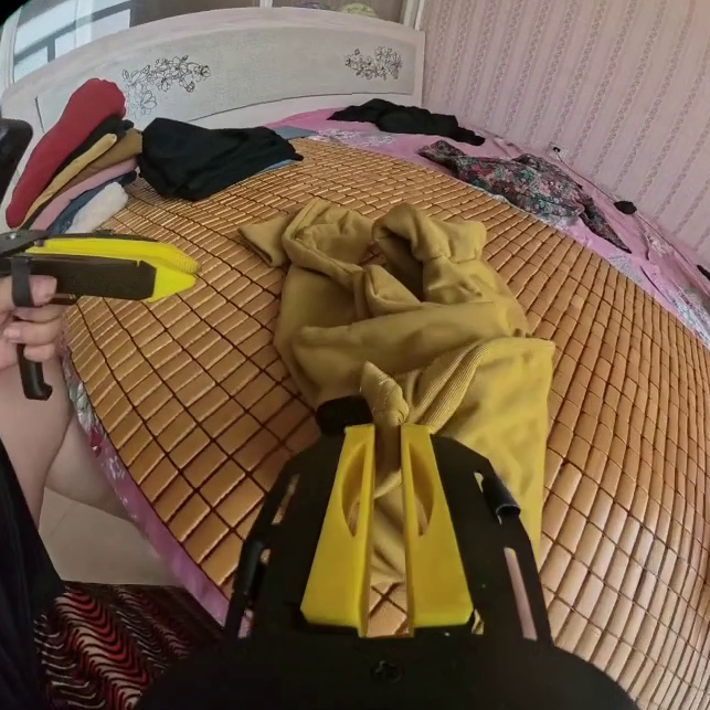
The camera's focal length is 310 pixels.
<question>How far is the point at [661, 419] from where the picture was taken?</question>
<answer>28.8 cm</answer>
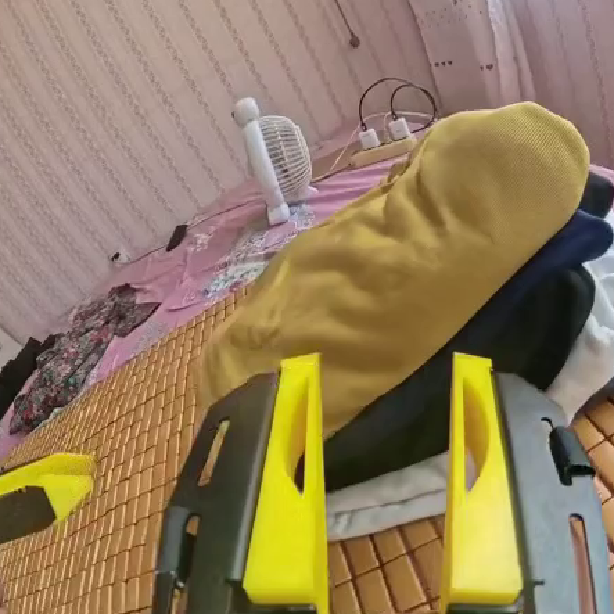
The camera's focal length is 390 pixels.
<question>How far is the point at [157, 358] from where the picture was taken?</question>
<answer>74.6 cm</answer>
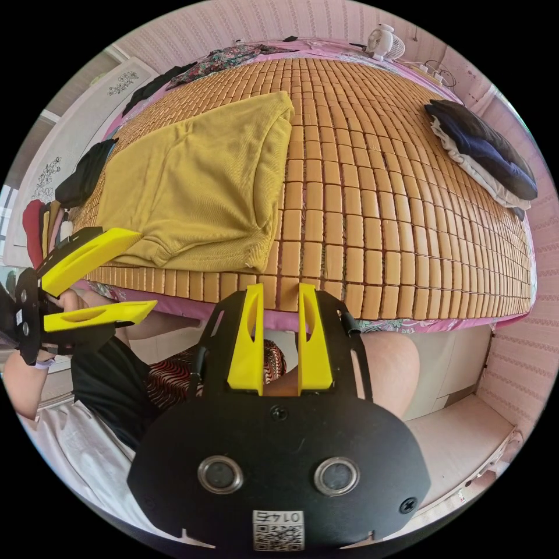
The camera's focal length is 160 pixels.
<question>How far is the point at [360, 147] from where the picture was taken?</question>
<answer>17.5 cm</answer>
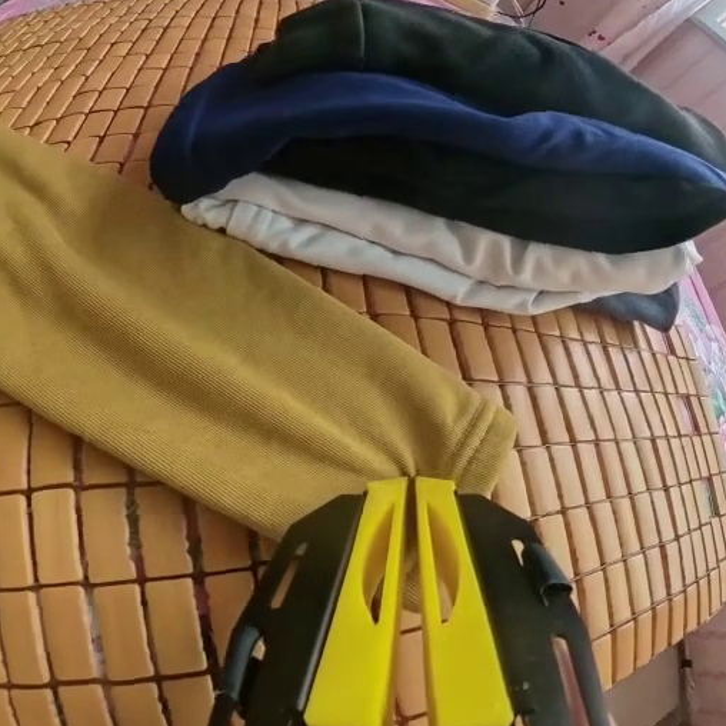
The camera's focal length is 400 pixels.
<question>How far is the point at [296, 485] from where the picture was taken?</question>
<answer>16.1 cm</answer>
